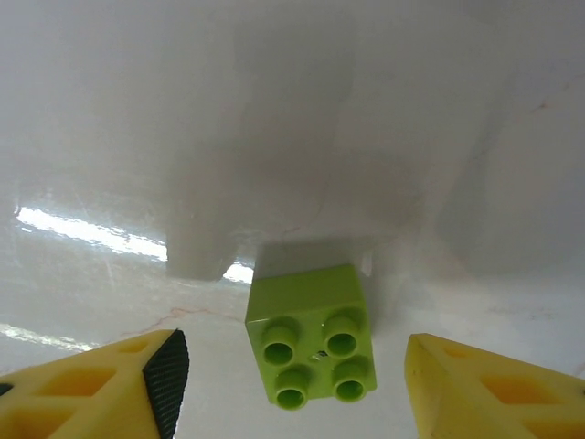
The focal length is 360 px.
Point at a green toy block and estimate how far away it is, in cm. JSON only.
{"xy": [307, 322], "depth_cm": 9.1}
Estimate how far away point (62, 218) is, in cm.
10.1
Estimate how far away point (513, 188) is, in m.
0.10
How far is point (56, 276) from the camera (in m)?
0.11
